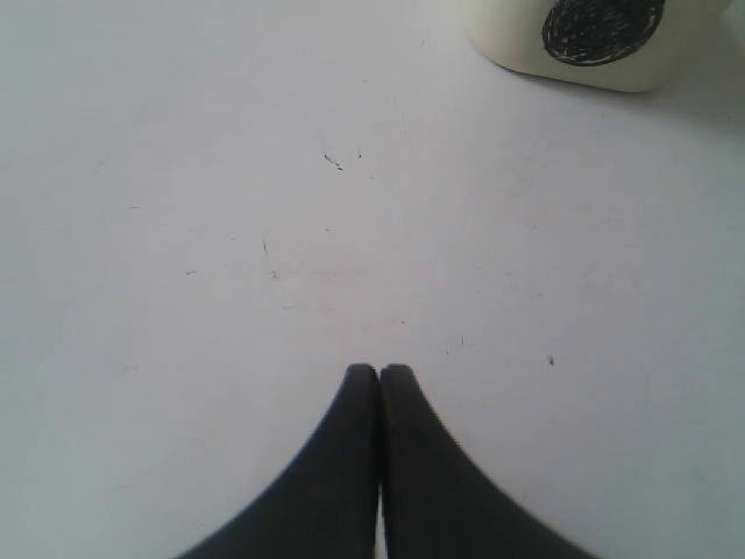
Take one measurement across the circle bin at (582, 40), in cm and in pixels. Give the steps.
True size ≈ 16.0 cm
Opposite edges: (475, 46), (695, 46)
Size in pixels = 695 - 475 = 220 px
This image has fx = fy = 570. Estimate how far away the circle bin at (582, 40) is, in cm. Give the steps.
Distance from the camera = focal length × true size / size in pixels = 570 × 16.0 / 220 = 41.5 cm
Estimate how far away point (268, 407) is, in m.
0.236
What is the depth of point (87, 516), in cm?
19.8
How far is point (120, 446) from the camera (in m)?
0.213
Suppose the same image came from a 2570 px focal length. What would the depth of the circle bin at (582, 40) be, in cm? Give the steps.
Distance from the camera = focal length × true size / size in pixels = 2570 × 16.0 / 220 = 186.9 cm
